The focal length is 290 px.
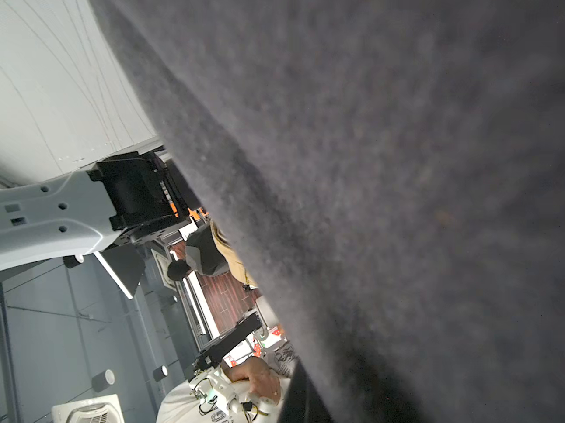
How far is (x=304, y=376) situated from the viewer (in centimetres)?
7.8

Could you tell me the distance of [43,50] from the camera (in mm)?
432

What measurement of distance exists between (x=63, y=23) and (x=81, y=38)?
0.084 feet

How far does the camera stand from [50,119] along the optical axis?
0.532 meters

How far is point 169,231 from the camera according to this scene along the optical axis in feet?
1.070

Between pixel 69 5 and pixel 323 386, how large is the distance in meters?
0.519

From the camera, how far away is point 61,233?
0.249 metres

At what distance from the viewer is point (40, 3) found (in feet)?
1.266

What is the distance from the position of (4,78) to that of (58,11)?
0.132 m

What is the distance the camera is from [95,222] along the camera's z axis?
0.873ft

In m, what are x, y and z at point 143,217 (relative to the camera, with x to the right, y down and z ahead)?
(-0.134, 0.006, 0.298)

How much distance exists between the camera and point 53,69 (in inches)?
18.11

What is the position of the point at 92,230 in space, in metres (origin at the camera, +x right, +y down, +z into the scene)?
(-0.161, 0.015, 0.264)

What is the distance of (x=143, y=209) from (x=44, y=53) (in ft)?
1.032

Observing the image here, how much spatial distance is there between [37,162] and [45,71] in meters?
0.230

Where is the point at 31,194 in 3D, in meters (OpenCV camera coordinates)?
(-0.193, -0.012, 0.242)

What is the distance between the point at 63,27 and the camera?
0.417 metres
